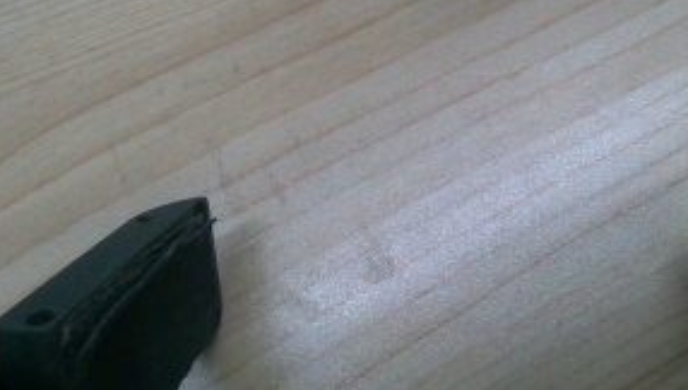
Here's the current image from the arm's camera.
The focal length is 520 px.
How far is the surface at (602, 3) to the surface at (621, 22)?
About 0.006m, straight-line.
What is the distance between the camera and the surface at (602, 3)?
Depth: 0.113m.
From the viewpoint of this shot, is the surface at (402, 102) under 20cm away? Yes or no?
Yes.
